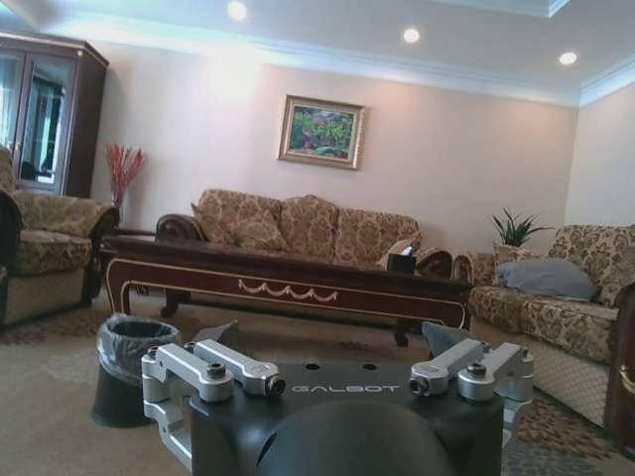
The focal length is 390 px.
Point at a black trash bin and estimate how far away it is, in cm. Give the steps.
Location: (130, 362)
Edges: (121, 426), (142, 320)
Size in pixels = sqrt((142 - 121)^2 + (426 - 320)^2) = 108 px
Real size: about 33.6 cm
Distance = focal length * real size / size in pixels = 390 * 33.6 / 108 = 121.3 cm
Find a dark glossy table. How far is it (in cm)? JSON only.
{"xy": [289, 283], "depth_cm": 178.9}
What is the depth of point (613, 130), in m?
3.464
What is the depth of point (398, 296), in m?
1.802
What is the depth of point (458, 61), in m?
3.781
